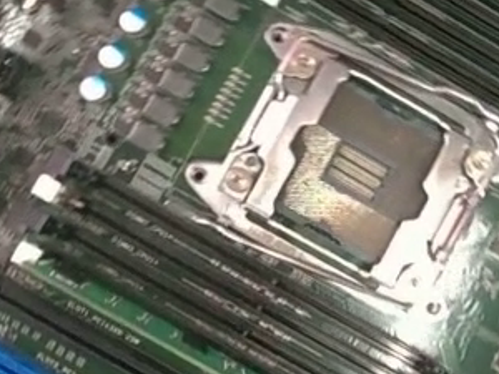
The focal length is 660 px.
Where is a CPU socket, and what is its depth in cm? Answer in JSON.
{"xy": [356, 173], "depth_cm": 22.8}
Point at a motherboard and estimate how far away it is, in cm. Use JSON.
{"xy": [253, 143], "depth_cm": 22.4}
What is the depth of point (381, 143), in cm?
22.7
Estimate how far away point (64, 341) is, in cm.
22.3
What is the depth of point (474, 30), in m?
0.231
